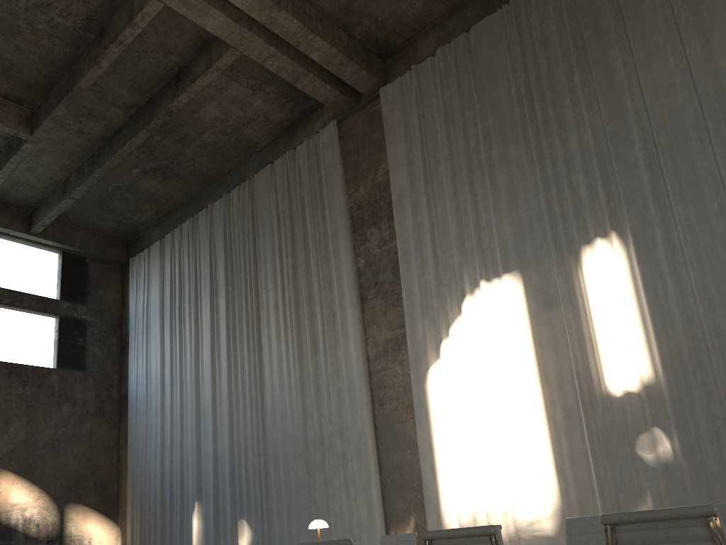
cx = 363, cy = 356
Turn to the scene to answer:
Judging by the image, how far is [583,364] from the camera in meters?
7.97

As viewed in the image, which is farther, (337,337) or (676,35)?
(337,337)

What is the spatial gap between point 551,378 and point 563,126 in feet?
11.6

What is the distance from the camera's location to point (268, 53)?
10302 millimetres

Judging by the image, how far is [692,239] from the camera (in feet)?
23.8

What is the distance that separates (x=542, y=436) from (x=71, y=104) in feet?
31.9

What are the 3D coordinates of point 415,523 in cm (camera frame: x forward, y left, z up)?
(946, -80, -253)

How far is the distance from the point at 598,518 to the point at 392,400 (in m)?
5.88

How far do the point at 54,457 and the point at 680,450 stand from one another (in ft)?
43.3

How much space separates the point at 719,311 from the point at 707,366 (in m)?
0.63

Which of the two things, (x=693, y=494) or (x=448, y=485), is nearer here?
(x=693, y=494)

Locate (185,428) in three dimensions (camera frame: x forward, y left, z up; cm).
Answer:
(1363, 388, -158)

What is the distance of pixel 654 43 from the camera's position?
26.1 feet

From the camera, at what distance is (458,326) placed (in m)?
9.33

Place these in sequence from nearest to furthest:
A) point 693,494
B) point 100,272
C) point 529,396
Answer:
1. point 693,494
2. point 529,396
3. point 100,272

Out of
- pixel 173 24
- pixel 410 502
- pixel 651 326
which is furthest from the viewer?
pixel 173 24

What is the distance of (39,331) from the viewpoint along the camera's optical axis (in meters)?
39.2

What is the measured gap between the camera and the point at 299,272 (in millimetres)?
11938

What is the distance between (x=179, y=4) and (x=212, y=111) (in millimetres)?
3125

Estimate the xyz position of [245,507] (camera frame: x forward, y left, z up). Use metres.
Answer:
(11.86, 2.23, -2.86)

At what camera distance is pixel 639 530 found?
2.40 m

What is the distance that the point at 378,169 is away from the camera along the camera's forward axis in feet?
36.6

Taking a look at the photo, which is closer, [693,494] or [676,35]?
[693,494]
